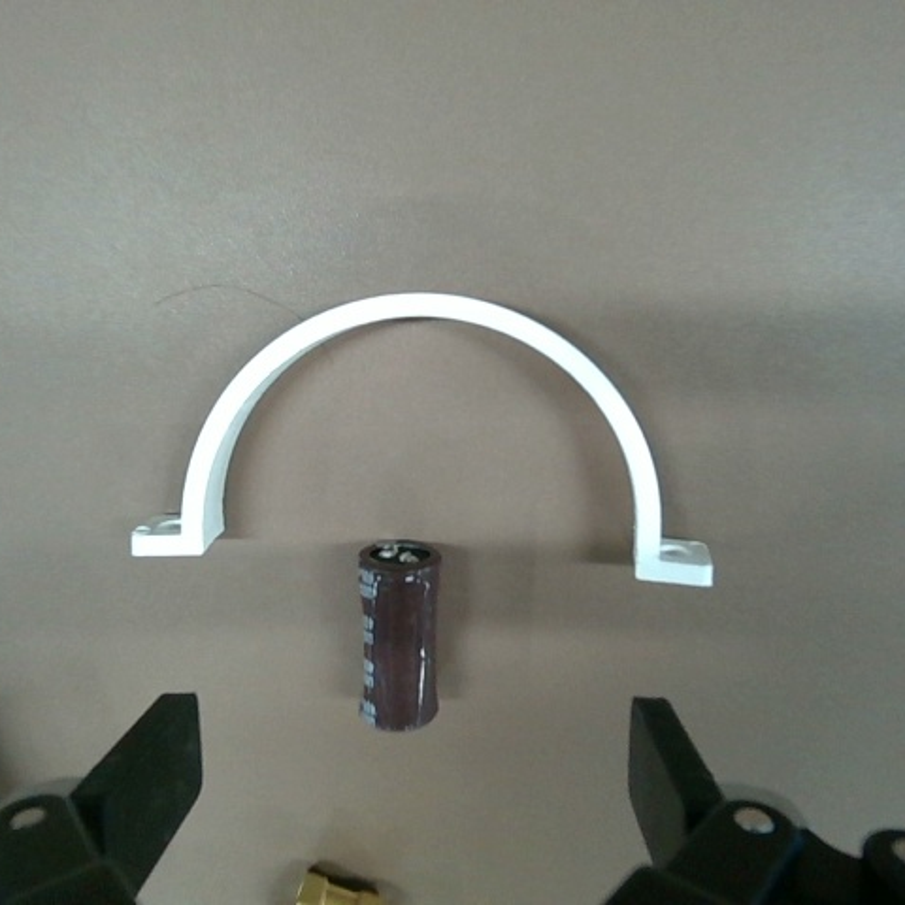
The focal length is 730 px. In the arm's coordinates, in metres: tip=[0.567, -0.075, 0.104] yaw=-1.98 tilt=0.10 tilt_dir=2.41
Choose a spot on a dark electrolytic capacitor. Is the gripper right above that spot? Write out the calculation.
Dark electrolytic capacitor: pixel (398, 570)
Going straight down, the gripper lands at: (438, 593)
Offset right in the image ≈ -0.012 m
Offset up in the image ≈ 0.010 m
Image right, in the arm's axes = (cos(yaw), sin(yaw)) = (cos(-1.98), sin(-1.98)) = (-0.398, -0.917)
Image up, in the arm's axes = (-sin(yaw), cos(yaw)) = (0.917, -0.398)
Move = offset right × image right + offset up × image up = -0.012 × (-0.398, -0.917) + 0.010 × (0.917, -0.398) = (0.014, 0.007) m
New position = tip + move = (0.567, -0.075) + (0.014, 0.007) = (0.581, -0.068) m
Length of the move = √(0.014² + 0.007²) = 0.016 m
Lined up (within 0.02 m)? 0.016 < 0.02, so yes
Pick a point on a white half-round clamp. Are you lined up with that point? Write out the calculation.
White half-round clamp: pixel (172, 536)
Going straight down, the gripper lands at: (438, 593)
Offset right in the image ≈ -0.089 m
Offset up in the image ≈ 0.022 m
Image right, in the arm's axes = (cos(yaw), sin(yaw)) = (cos(-1.98), sin(-1.98)) = (-0.398, -0.917)
Image up, in the arm's axes = (-sin(yaw), cos(yaw)) = (0.917, -0.398)
Move = offset right × image right + offset up × image up = -0.089 × (-0.398, -0.917) + 0.022 × (0.917, -0.398) = (0.056, 0.073) m
New position = tip + move = (0.567, -0.075) + (0.056, 0.073) = (0.623, -0.002) m
Length of the move = √(0.056² + 0.073²) = 0.092 m
Lined up (within 0.02 m)? 0.092 ≥ 0.02, so no
